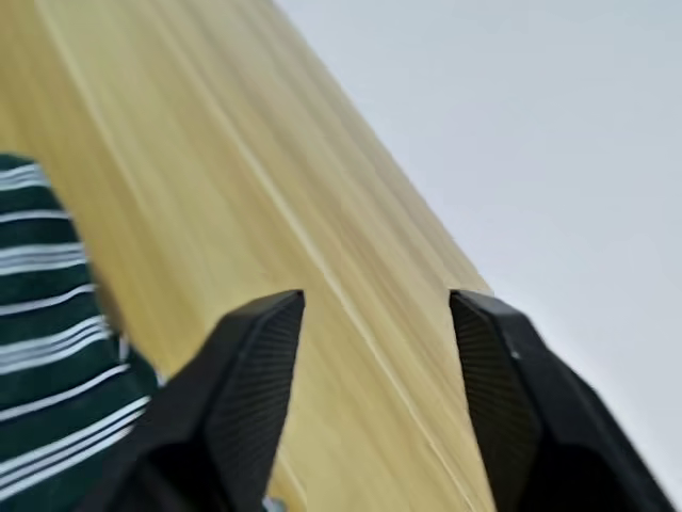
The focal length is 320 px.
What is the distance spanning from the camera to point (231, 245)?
0.26 meters

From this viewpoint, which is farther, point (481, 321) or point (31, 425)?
point (31, 425)

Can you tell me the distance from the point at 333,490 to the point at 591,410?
0.20 m

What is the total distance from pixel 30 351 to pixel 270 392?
0.14m

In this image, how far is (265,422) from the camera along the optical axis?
0.08 metres

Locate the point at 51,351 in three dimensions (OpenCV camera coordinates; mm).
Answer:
(-139, 37, 151)

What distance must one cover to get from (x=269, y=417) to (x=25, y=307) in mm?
153

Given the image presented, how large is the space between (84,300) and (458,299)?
0.625 feet

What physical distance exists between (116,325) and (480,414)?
18.7 centimetres

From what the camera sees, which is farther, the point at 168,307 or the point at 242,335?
the point at 168,307

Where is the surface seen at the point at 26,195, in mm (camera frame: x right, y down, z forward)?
(-179, -43, 177)

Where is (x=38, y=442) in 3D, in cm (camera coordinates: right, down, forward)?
(-12.7, 6.9, 13.0)

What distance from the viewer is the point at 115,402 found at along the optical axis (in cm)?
15.7

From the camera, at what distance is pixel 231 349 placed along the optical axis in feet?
0.21

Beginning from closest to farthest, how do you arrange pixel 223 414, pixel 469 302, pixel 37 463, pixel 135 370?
pixel 223 414
pixel 469 302
pixel 37 463
pixel 135 370

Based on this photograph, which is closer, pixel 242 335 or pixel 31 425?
pixel 242 335

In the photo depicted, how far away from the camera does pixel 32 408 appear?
135mm

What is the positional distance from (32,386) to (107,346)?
3.4 centimetres

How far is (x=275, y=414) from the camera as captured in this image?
0.267 ft

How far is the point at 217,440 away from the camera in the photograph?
0.06m

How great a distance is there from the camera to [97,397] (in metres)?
0.15

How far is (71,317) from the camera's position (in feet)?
0.54

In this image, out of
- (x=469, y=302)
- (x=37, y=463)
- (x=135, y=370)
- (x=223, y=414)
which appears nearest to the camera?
(x=223, y=414)
